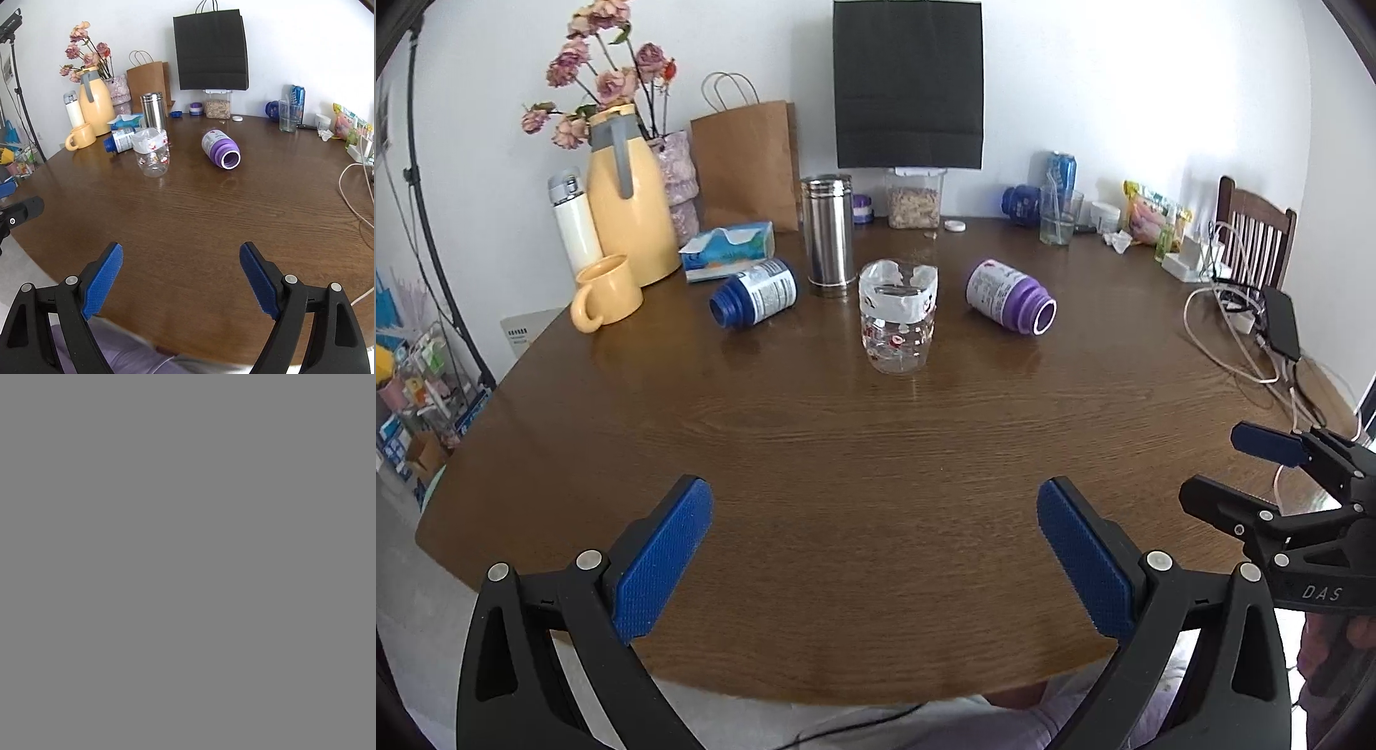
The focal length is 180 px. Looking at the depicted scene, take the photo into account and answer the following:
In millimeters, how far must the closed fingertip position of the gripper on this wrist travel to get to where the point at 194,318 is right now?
100

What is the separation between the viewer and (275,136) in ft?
1.620

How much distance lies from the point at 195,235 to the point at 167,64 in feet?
2.376

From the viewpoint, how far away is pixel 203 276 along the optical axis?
19.0cm

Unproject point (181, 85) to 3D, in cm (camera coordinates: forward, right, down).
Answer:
(58.9, -1.8, -38.1)

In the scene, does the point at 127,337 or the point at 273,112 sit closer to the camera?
the point at 127,337

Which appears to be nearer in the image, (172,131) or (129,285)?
(129,285)

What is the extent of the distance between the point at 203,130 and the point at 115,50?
64.7cm

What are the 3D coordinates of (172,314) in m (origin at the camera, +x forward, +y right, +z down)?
(0.155, -0.015, 0.137)

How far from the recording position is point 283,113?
500 millimetres

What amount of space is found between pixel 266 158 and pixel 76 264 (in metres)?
0.436

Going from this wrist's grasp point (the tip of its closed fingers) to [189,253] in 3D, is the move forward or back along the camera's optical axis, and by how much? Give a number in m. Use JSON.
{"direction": "forward", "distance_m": 0.091}

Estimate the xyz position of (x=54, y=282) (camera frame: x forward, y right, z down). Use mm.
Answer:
(178, -198, 141)

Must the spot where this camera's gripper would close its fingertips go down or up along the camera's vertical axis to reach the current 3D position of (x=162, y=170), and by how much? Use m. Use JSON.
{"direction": "up", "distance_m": 0.075}

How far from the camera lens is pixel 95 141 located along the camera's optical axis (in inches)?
23.92

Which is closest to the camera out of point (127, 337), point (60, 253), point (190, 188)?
point (127, 337)

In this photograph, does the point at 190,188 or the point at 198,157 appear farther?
the point at 198,157

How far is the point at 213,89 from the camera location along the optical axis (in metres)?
0.559

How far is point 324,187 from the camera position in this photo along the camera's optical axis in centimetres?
28.9

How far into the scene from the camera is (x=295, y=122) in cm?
48.7

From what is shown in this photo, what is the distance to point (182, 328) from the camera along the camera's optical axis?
0.142 meters

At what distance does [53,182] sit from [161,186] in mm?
345

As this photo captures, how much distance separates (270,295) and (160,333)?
144 millimetres

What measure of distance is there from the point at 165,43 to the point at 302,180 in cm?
73.7

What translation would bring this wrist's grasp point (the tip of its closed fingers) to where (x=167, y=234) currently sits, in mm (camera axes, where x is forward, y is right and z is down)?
(118, -25, 26)

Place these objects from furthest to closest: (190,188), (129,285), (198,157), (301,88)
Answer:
1. (301,88)
2. (198,157)
3. (190,188)
4. (129,285)

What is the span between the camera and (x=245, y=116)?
0.661 metres
